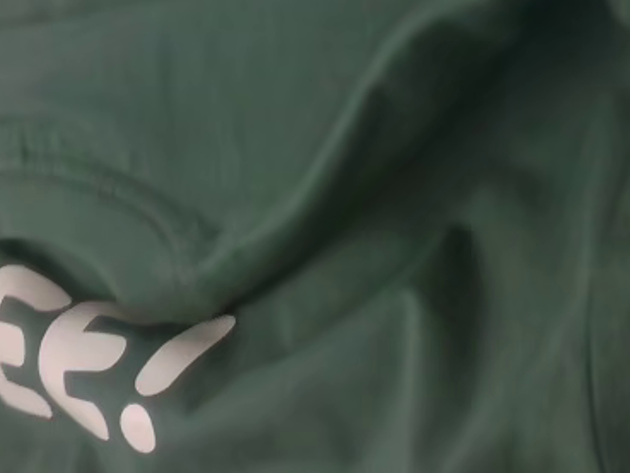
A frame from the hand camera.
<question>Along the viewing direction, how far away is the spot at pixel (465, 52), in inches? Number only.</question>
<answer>10.4</answer>
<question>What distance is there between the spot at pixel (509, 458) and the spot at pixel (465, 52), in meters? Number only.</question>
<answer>0.101</answer>
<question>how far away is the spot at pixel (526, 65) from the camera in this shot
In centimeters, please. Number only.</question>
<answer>25.9</answer>
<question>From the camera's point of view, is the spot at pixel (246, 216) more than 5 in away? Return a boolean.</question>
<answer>true</answer>
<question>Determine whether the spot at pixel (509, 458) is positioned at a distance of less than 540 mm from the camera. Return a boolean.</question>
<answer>true</answer>
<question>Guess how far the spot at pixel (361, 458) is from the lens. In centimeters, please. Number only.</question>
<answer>26.5</answer>
